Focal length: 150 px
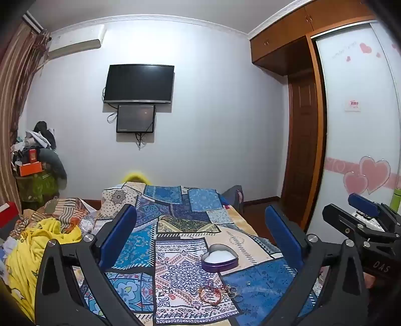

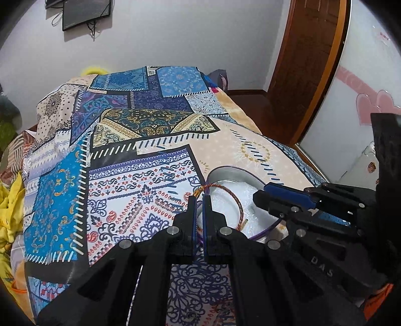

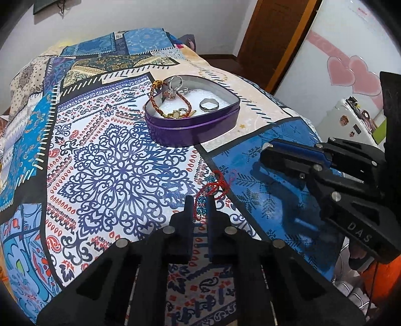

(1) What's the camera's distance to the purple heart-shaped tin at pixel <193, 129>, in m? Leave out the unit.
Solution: 0.14
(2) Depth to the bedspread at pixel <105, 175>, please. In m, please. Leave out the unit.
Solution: 0.13
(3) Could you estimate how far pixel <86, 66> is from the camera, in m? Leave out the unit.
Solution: 0.19
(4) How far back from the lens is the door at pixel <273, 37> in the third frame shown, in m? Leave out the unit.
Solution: 1.20
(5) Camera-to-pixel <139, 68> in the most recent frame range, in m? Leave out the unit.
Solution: 0.23
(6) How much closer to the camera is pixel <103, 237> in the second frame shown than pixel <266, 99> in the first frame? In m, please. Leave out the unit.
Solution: 1.77
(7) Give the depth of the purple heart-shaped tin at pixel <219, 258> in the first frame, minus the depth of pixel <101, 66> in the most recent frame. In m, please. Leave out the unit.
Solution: 0.16
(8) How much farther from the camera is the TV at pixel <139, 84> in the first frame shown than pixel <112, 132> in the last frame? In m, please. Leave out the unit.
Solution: 1.19
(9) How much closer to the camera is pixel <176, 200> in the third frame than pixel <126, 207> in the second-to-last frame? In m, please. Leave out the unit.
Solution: 0.05
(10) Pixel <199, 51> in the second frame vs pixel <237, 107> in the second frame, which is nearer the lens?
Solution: pixel <237, 107> in the second frame
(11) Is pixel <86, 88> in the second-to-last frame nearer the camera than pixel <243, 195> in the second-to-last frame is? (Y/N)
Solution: N
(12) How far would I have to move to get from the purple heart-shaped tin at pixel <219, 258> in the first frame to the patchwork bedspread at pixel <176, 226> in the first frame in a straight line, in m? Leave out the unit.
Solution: 0.23
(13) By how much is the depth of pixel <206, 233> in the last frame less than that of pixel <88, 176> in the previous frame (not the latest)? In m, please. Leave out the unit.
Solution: 0.08
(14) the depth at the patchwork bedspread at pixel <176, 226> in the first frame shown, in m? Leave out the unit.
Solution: 0.54
